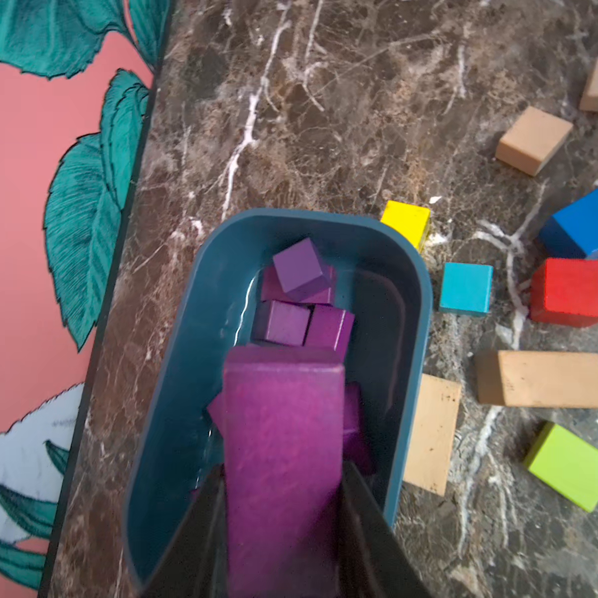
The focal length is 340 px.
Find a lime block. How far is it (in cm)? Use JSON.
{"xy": [570, 465], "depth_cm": 17.9}
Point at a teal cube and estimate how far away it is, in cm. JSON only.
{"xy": [466, 287], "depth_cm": 22.0}
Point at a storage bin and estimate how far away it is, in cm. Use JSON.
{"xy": [417, 290], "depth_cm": 19.1}
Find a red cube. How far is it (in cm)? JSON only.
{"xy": [570, 292], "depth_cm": 18.4}
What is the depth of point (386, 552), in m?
0.064
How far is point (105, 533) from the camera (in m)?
0.301
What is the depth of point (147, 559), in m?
0.216
